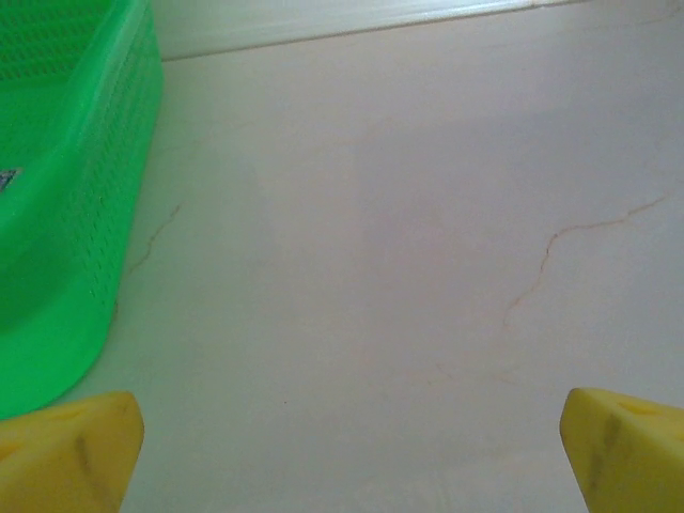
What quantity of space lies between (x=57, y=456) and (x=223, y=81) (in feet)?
1.132

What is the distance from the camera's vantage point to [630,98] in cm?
28.9

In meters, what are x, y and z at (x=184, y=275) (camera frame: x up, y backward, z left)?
(-0.010, -0.213, 0.080)

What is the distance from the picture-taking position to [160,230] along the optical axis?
23.7 centimetres

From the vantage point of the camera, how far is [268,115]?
0.313 meters

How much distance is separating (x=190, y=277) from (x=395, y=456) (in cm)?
13.0

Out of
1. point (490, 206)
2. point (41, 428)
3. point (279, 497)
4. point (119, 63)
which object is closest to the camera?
point (41, 428)

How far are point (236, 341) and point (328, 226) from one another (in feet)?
0.262

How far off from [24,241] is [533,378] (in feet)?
0.566

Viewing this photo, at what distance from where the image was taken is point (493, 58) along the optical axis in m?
0.347

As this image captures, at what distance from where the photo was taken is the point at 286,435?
6.11 inches

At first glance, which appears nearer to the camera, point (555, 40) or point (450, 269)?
point (450, 269)

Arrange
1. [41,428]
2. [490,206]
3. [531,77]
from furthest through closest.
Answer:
[531,77]
[490,206]
[41,428]

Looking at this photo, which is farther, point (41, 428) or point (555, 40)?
point (555, 40)

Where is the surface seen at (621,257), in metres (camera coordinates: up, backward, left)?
(-0.001, -0.198, -0.133)

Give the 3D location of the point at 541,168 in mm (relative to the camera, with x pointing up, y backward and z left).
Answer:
(52, -246, -117)

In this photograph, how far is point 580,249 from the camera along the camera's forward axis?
0.203 meters

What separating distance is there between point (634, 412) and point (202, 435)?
13.9cm

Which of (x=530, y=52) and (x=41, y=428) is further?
(x=530, y=52)

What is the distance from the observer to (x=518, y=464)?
5.59 inches

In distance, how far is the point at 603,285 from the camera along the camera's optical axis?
188 millimetres

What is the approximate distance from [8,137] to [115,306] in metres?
0.216

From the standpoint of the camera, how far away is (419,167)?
0.256 meters
